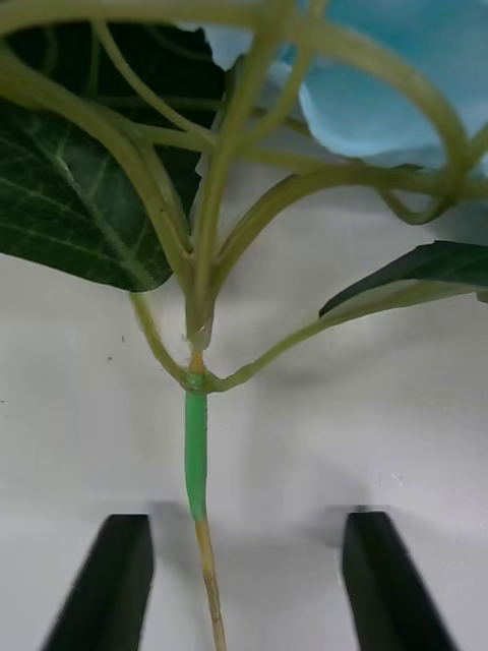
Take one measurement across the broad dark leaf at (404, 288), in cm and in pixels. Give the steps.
Physical size ≈ 1.0 cm
Endpoints: (398, 259), (408, 305)
Size in pixels = sqrt((408 - 398)^2 + (305 - 259)^2) = 47 px
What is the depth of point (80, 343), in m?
0.095
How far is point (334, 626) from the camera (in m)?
0.113
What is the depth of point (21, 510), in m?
0.113
